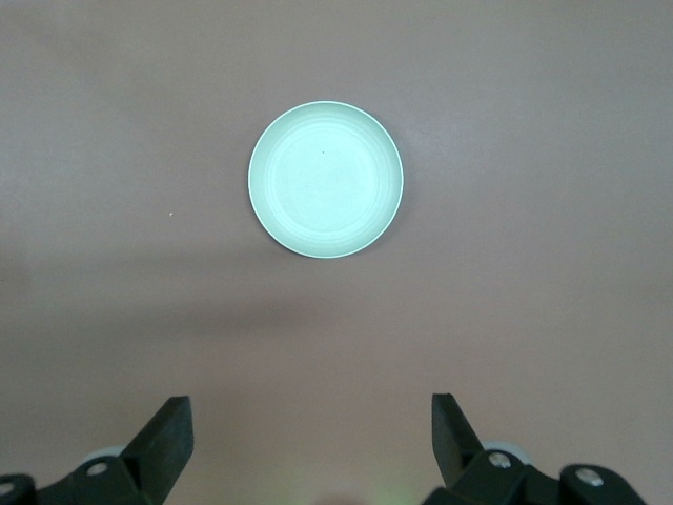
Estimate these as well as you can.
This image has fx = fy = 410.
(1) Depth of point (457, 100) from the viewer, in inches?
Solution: It's roughly 23.4 in from the lens.
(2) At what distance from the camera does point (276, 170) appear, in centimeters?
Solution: That's 60.6 cm.
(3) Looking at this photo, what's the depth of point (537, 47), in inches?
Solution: Roughly 23.0 in.
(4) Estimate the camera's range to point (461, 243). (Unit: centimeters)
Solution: Maybe 63.0 cm.
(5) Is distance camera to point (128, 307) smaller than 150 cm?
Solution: Yes.
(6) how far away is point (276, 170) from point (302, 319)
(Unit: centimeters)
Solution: approx 23.4 cm
